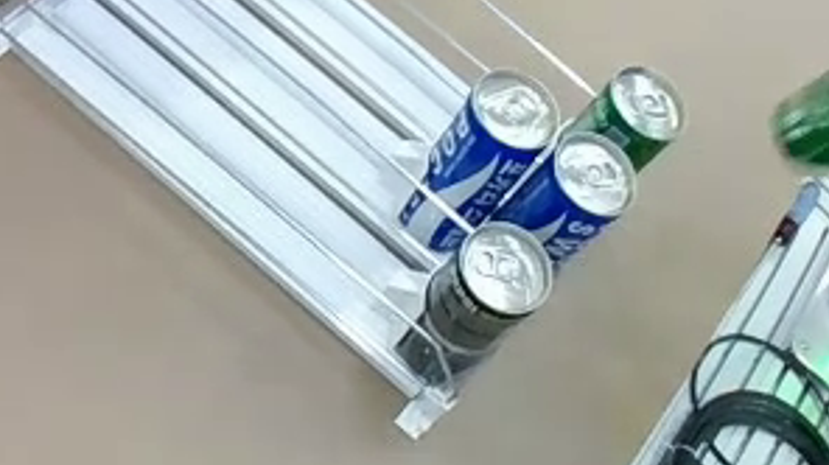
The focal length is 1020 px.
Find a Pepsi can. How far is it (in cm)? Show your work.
Location: (505, 124)
Opposite edges: (441, 135), (515, 186)
Size in pixels = √((515 − 441)² + (186 − 135)²) = 90 px
Real size ≈ 5.1 cm
Depth = focal length × real size ÷ size in pixels = 1020 × 5.1 ÷ 90 = 57.8 cm
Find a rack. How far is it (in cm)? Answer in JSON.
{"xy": [239, 54], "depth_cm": 65.8}
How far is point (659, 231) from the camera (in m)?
0.720
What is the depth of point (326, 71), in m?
0.674
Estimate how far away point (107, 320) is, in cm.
58.1
